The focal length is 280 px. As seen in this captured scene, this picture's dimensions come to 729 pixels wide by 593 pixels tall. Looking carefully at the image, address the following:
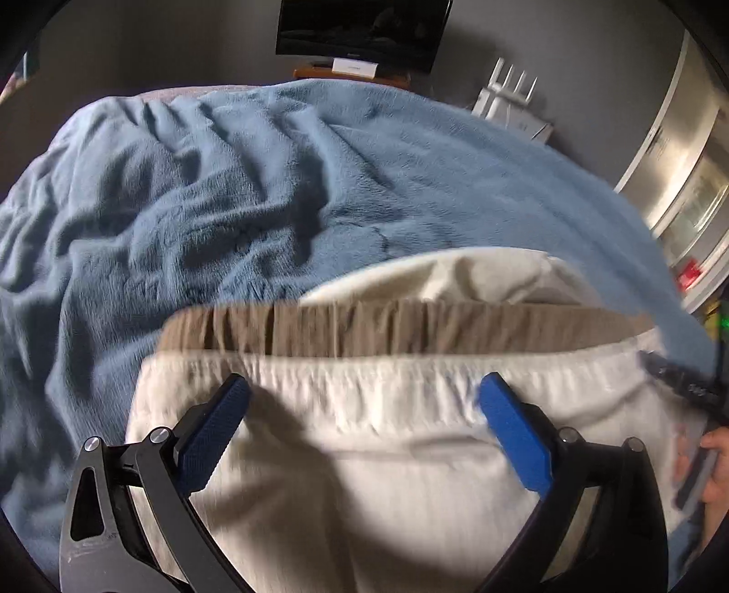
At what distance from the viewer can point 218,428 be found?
0.266 feet

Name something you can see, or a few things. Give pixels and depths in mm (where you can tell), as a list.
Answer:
- dark TV [359, 27]
- brown inner waistband [387, 329]: 117 mm
- blue blanket [227, 192]: 214 mm
- white router [510, 100]: 956 mm
- door [684, 159]
- cream garment [387, 478]

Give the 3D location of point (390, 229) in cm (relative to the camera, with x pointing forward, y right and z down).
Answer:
(23.7, 2.3, -6.0)

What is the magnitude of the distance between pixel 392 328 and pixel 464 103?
1543mm

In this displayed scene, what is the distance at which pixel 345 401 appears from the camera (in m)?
0.11

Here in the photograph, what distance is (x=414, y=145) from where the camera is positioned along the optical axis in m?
0.34

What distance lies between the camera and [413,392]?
10.9 cm

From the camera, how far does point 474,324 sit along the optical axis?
118 mm

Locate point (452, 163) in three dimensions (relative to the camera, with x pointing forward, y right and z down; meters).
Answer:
(0.331, 0.119, -0.179)

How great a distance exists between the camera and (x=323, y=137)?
29.6cm

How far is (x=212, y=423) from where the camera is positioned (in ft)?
0.26

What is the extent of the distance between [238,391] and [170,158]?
27.8 centimetres

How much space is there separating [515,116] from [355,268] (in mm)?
1375

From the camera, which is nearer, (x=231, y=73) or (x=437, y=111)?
(x=437, y=111)

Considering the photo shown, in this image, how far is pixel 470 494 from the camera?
3.49 inches

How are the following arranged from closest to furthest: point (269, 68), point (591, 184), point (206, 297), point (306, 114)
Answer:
point (206, 297)
point (306, 114)
point (591, 184)
point (269, 68)

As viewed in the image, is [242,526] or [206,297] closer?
[242,526]

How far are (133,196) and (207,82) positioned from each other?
1532 mm
